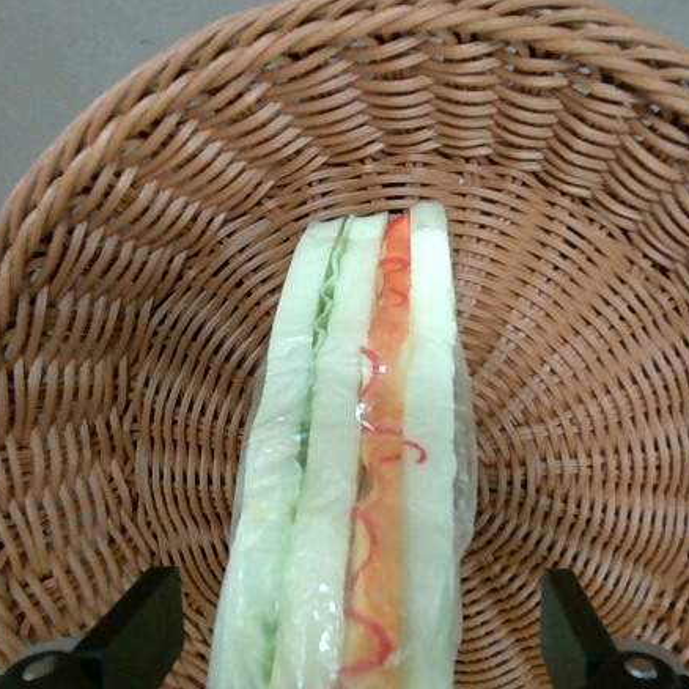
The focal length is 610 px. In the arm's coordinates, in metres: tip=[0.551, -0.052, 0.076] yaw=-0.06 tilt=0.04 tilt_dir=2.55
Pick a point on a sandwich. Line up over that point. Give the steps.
Sandwich: at (353, 516)
Where the gripper would land: (366, 577)
Offset right in the image ≈ 0.001 m
Offset up in the image ≈ 0.028 m
Image right, in the arm's axes = (cos(yaw), sin(yaw)) = (cos(-0.06), sin(-0.06)) = (0.998, -0.060)
Image up, in the arm's axes = (-sin(yaw), cos(yaw)) = (0.060, 0.998)
Move = offset right * image right + offset up * image up = 0.001 * (0.998, -0.060) + 0.028 * (0.060, 0.998) = (0.003, 0.028) m
Target = tip + move = (0.551, -0.052) + (0.003, 0.028) = (0.554, -0.024) m
Length of the move = sqrt(0.003^2 + 0.028^2) = 0.028 m
Lined up to begin with (within 0.02 m)? 0.028 >= 0.02, so no
